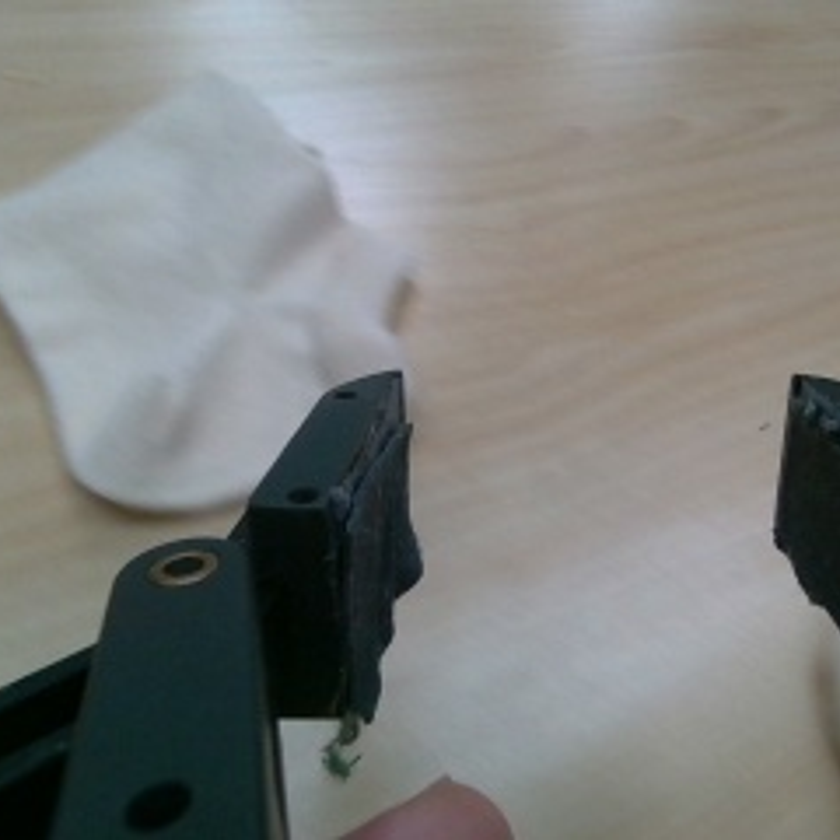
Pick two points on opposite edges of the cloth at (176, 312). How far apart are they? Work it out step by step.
Physical span ≈ 8.1 cm
Edges: (43, 387), (342, 219)
Span in the image = √((342 - 43)² + (387 - 219)²) = 343 px
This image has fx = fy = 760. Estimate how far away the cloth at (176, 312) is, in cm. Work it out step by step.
Distance from the camera = focal length · physical span / span in the image = 760 · 8.1 / 343 = 17.9 cm
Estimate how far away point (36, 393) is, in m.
0.162
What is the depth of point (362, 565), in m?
0.079
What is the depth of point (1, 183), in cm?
20.1
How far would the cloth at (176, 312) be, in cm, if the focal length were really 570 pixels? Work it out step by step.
Distance from the camera = focal length · physical span / span in the image = 570 · 8.1 / 343 = 13.5 cm
